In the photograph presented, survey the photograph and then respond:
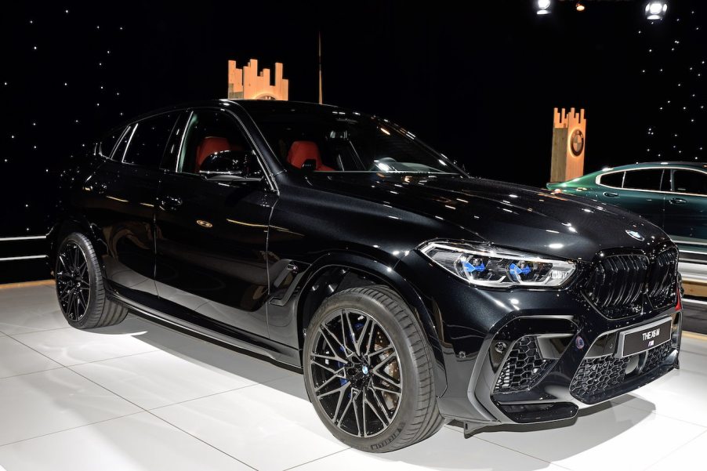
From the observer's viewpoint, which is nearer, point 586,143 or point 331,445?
point 331,445

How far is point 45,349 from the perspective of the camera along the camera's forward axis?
4090 millimetres

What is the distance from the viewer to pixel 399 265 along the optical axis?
2.43 metres

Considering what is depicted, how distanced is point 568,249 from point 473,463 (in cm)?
92

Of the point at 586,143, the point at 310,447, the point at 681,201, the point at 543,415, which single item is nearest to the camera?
the point at 543,415

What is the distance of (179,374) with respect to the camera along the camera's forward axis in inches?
143

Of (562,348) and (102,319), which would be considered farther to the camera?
(102,319)

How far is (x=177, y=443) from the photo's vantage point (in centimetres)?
277

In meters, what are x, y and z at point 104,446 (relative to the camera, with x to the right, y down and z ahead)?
(-1.01, 0.85, 2.73)

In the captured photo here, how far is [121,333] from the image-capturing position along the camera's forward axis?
4449 millimetres

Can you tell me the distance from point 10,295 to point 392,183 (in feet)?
13.4

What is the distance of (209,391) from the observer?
11.1 ft

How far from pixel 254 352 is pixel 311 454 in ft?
2.09

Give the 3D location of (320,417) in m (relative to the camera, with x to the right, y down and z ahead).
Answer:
(-0.14, 0.76, 2.83)

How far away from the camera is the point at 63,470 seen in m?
2.52

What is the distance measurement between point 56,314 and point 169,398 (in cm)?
212

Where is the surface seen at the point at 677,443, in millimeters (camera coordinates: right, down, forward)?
(1373, 883, 2865)

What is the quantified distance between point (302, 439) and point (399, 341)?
2.39ft

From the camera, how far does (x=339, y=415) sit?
2736 millimetres

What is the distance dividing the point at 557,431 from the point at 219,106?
2.24 meters

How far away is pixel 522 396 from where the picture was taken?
2.31 m

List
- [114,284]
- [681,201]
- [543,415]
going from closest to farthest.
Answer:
[543,415]
[114,284]
[681,201]

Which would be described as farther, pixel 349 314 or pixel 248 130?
pixel 248 130
